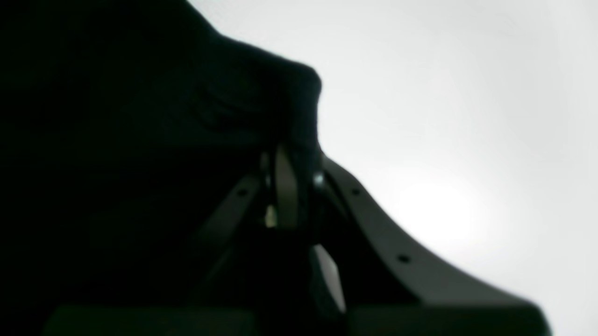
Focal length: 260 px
Estimate how far from the lens the spot at (444,318) is.
1.4 inches.

In this picture, how far from the camera is the spot at (463,311)?
1.4 inches.

